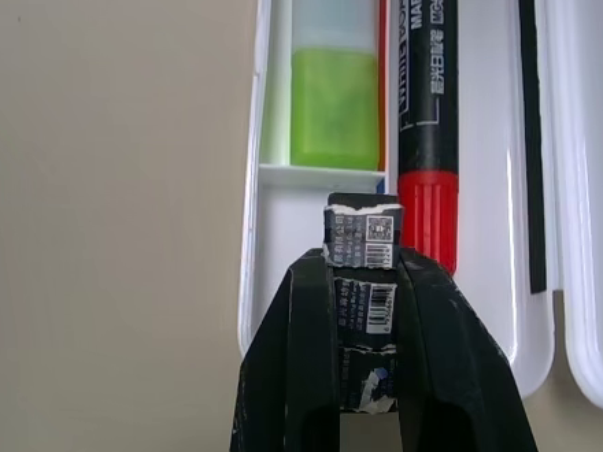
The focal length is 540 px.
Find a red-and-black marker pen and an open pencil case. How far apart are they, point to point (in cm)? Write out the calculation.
Red-and-black marker pen: pixel (426, 88), depth ~ 15.8 cm
Open pencil case: pixel (533, 306), depth ~ 15.6 cm
Gap in the image plane ~ 7.0 cm
Depth gap = 15.8 - 15.6 = 0.2 cm
Distance = sqrt(gap in the image plane**2 + depth gap**2) = sqrt(7.0**2 + 0.2**2) = 7.0 cm
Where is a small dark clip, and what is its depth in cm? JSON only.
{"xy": [362, 241], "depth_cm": 11.7}
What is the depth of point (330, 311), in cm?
9.8
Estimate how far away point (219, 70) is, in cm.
16.8
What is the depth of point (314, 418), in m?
0.079
